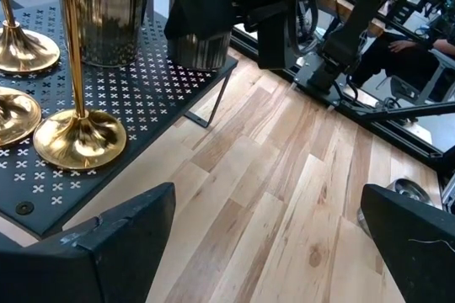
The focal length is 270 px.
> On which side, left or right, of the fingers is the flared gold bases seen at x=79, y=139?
It's left for the flared gold bases seen at x=79, y=139.
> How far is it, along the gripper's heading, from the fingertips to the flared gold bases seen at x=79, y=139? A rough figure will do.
Something like 11 cm.
